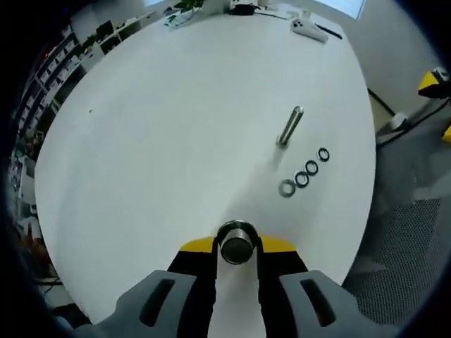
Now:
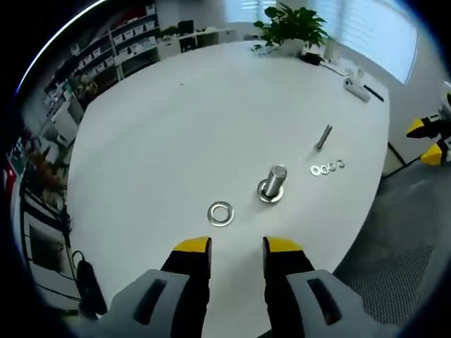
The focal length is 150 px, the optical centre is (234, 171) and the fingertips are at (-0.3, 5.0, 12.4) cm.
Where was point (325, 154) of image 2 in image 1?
[296, 147]
